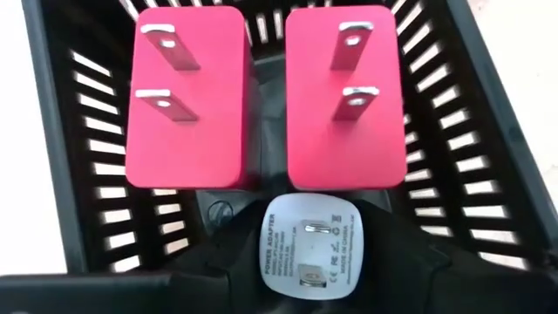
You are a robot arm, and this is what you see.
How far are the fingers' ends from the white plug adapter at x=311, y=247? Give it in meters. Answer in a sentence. Distance from the claw tips to the white plug adapter at x=311, y=247 is estimated at 0.032 meters.
